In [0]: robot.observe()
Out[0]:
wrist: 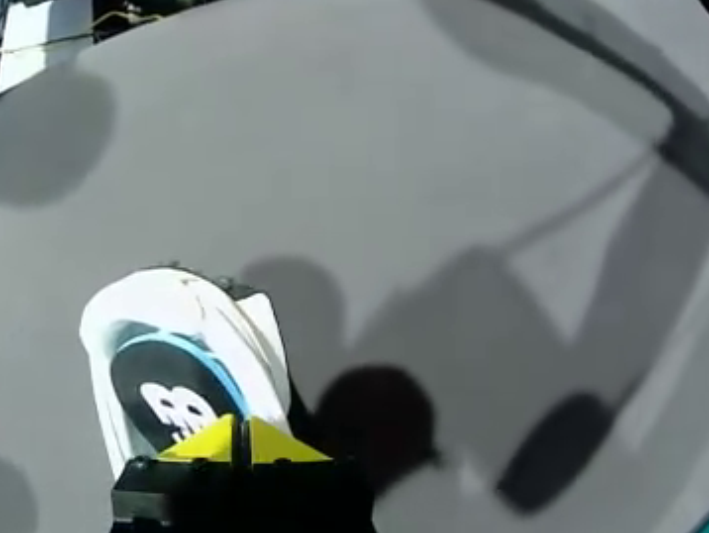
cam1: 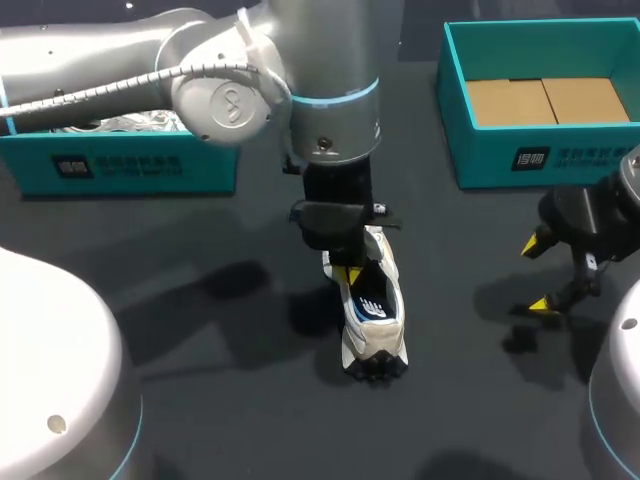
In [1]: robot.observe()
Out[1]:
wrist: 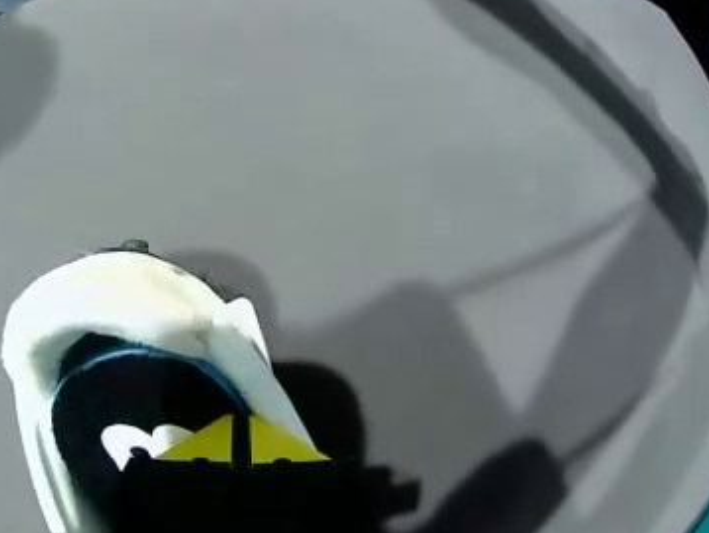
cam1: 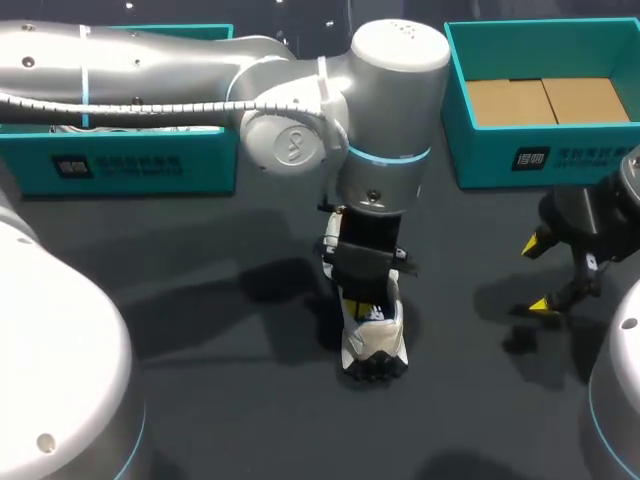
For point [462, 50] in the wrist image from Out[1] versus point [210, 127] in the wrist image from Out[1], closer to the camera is point [210, 127] in the wrist image from Out[1].
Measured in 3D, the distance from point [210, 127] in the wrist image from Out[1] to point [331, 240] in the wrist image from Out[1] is 0.089 meters.
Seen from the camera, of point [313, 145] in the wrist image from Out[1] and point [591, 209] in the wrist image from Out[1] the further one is point [591, 209] in the wrist image from Out[1].
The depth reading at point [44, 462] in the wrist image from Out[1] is 0.081 meters.
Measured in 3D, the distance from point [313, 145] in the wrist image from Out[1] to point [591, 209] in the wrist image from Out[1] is 0.206 meters.
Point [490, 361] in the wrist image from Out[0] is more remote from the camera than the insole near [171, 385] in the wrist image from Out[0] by 0.107 meters.
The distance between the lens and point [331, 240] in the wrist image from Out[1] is 0.210 meters.
